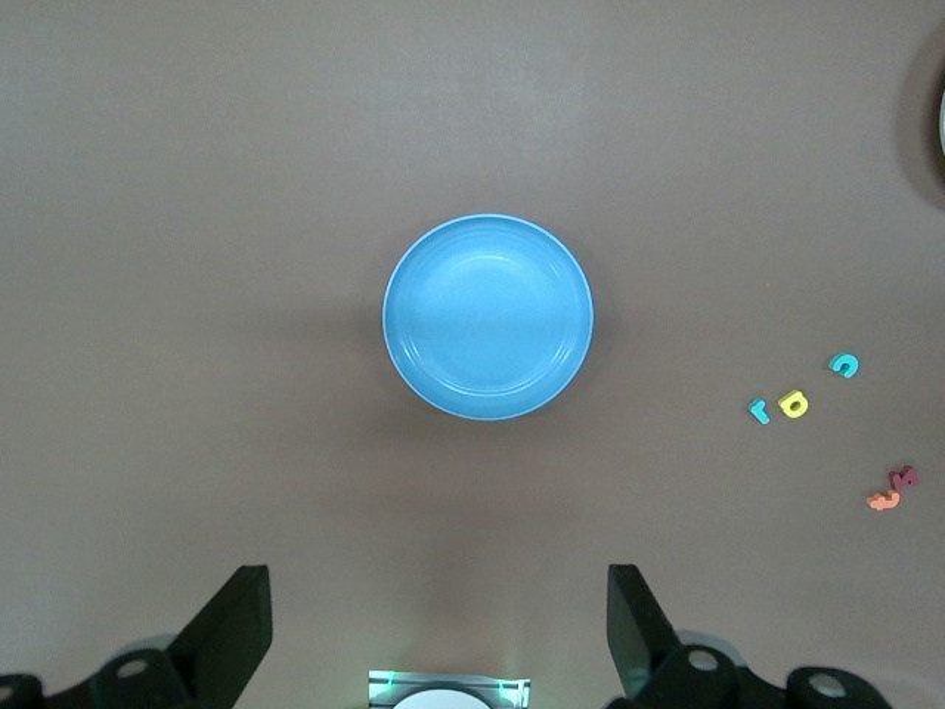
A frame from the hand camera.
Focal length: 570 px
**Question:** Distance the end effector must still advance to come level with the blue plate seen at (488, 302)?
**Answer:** 39.7 cm

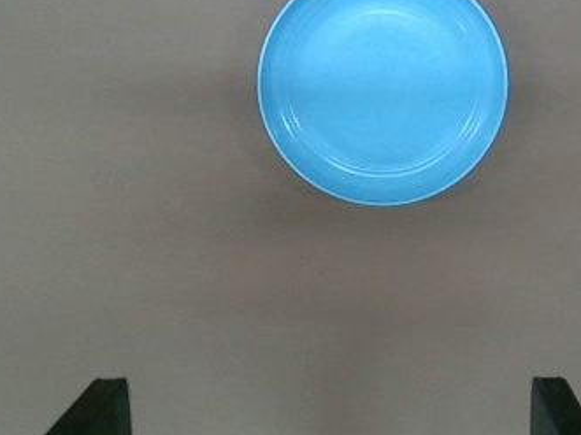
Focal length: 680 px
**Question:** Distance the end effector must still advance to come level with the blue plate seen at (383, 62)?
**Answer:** 39.6 cm

